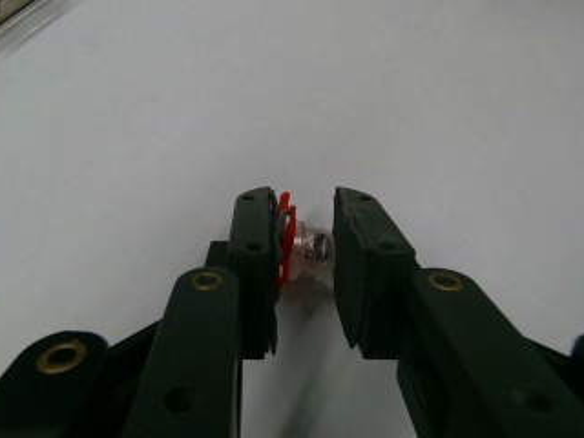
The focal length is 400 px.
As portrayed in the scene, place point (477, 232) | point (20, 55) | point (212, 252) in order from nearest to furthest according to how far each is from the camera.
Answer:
point (212, 252) → point (477, 232) → point (20, 55)

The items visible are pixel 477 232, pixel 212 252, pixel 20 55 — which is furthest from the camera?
pixel 20 55

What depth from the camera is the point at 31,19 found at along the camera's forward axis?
0.543 feet

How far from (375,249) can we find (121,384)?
5.1 centimetres

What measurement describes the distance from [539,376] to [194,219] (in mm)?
97

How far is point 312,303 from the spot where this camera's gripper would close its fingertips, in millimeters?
17

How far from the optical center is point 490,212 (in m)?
0.128

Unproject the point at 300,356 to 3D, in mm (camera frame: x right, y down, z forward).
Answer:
(2, 37, 106)

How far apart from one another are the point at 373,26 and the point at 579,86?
81mm

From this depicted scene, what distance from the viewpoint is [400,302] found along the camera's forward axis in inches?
3.17

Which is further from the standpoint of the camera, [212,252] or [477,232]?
[477,232]

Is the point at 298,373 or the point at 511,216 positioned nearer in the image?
the point at 298,373

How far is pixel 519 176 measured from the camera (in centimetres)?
13.4

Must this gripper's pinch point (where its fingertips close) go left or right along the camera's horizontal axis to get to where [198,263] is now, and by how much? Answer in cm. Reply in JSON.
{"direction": "left", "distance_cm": 3.4}

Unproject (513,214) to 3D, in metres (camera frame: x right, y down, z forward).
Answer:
(0.070, -0.001, 0.127)

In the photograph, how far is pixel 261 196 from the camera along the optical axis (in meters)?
0.102

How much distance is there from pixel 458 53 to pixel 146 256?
14.1 centimetres

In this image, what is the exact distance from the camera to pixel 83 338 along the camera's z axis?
2.41 inches

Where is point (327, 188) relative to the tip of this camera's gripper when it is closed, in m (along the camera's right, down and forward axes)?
(0.006, -0.016, 0.017)

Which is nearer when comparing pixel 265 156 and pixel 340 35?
pixel 265 156

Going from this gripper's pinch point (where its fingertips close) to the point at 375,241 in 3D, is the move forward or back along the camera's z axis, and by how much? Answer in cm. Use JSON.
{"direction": "back", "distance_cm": 3.1}

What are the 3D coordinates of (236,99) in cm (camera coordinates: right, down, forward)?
(-2.1, -4.5, 14.6)

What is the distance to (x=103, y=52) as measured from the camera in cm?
15.7

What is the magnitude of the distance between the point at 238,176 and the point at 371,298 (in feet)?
0.224

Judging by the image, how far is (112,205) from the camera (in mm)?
125

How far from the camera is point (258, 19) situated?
6.56 inches
